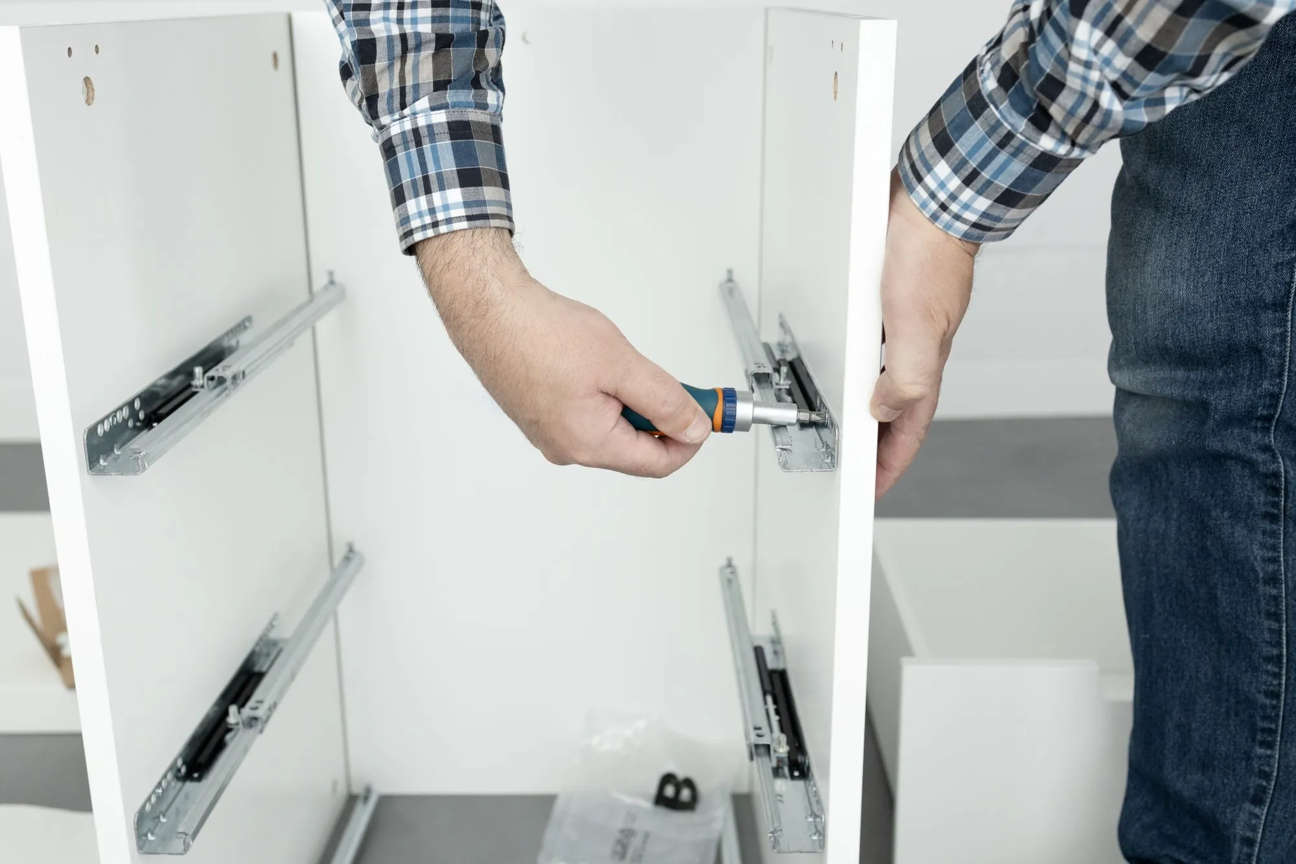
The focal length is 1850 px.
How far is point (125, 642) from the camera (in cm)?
123.3
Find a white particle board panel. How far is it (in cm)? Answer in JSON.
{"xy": [462, 470], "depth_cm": 170.6}
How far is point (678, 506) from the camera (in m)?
1.72
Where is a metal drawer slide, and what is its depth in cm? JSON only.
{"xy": [772, 732], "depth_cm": 135.5}
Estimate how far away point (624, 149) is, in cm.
161.2
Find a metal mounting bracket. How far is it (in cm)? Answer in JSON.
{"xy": [233, 725], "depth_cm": 138.3}
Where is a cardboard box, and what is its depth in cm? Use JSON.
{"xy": [50, 621], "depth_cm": 187.6}
